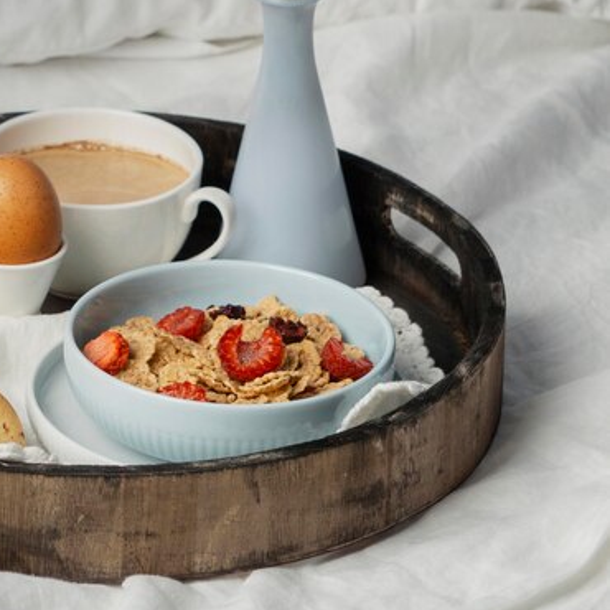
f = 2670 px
Which lies at a shorter distance from the camera: the point at <154, 5> or the white coffee cup at pixel <127, 220>?

The white coffee cup at pixel <127, 220>.

Can you tell how far the point at <111, 403> is from the camera? I need it in cm. Round it. Spell it out.

One hundred nine centimetres.

Pick the farther one: the cereal bowl at pixel <215, 417> or the blue vase.

The blue vase.

Not the pixel distance, the real one: how far is the blue vase at pixel <292, 157> from the wooden tray at pixel <187, 492>? I need it in cm. Round it. Spell it out.

Twenty-four centimetres.

What's the depth to the wooden tray? I need it in cm. Round it. Spell it out.

One hundred four centimetres.

